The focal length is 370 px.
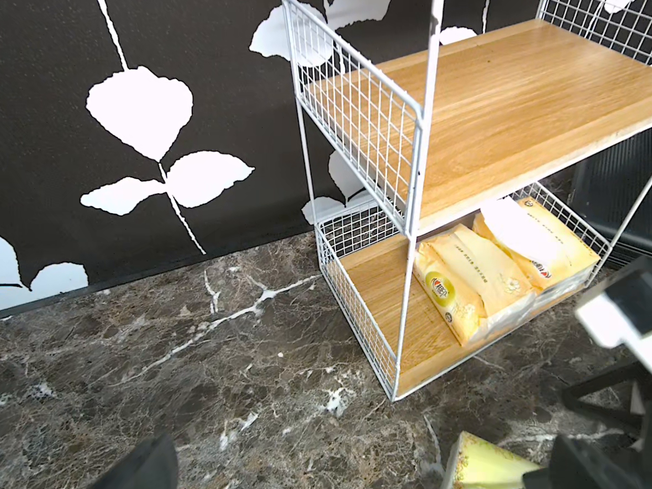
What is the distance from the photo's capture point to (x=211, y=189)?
51.6 cm

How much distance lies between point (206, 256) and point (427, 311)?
328mm

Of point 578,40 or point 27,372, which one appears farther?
point 27,372

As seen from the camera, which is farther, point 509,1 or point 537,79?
point 509,1

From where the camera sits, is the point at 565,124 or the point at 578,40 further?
the point at 578,40

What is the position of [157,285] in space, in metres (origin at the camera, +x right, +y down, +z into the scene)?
(-0.221, 0.051, 0.529)

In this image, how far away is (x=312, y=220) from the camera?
23.77 inches

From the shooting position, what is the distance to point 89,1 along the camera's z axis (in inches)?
13.97

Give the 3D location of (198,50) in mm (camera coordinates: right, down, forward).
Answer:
(-128, -187, 402)

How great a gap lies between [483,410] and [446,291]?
124 mm

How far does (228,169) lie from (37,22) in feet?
0.695

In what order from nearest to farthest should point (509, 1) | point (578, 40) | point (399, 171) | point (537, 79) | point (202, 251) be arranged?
point (399, 171), point (537, 79), point (578, 40), point (509, 1), point (202, 251)

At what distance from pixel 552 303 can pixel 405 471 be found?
25.9 cm

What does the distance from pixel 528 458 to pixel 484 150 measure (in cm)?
28.8

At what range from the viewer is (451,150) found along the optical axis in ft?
0.852

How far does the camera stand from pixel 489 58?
347mm

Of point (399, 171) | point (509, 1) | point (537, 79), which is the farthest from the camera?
point (509, 1)

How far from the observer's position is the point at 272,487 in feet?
1.178

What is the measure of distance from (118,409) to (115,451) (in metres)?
0.041

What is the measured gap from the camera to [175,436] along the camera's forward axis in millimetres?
399

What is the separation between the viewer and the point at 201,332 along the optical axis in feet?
1.559

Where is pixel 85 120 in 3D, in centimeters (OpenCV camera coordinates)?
(-24.5, -12.1, 42.0)

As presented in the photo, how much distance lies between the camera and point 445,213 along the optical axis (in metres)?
0.225
